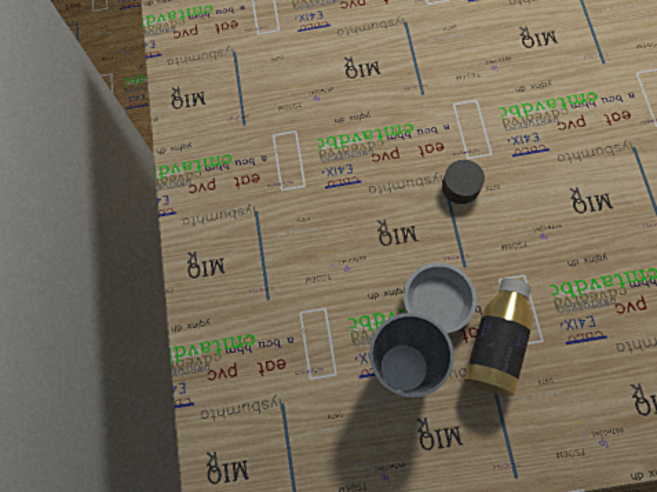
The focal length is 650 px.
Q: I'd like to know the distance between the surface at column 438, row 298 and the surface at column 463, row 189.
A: 12 centimeters
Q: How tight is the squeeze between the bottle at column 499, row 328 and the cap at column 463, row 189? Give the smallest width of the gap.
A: 10 centimeters
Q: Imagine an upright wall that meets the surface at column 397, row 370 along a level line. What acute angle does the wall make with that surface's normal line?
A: 0°
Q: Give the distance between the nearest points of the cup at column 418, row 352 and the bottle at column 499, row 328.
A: 3 centimeters
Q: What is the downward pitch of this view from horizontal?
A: 72°
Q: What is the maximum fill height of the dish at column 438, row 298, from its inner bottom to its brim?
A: 2 centimeters
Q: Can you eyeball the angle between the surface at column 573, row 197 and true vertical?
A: 90°
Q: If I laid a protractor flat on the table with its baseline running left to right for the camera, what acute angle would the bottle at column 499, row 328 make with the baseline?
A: 71°
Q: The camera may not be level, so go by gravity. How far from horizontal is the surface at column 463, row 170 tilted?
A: 0°
